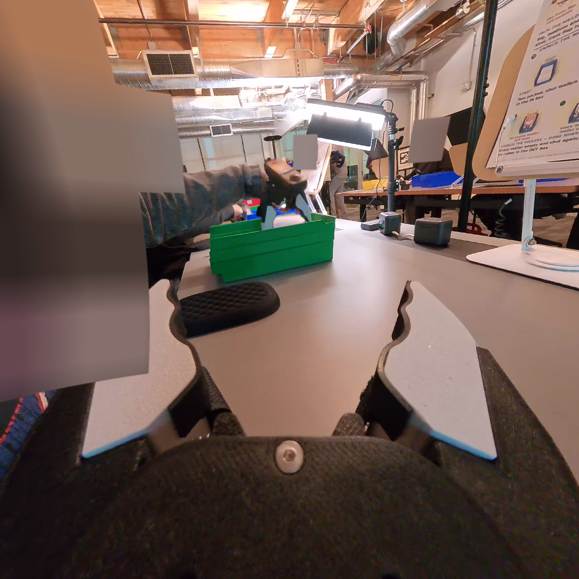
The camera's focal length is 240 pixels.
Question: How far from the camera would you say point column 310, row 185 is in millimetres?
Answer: 1257 mm.

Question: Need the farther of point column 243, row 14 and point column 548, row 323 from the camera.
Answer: Point column 243, row 14.

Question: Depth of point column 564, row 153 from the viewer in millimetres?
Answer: 358 mm.

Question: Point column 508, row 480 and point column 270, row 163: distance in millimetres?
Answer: 583 mm.

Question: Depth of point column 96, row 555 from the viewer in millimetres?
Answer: 38 mm.

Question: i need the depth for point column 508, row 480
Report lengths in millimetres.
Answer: 50 mm.

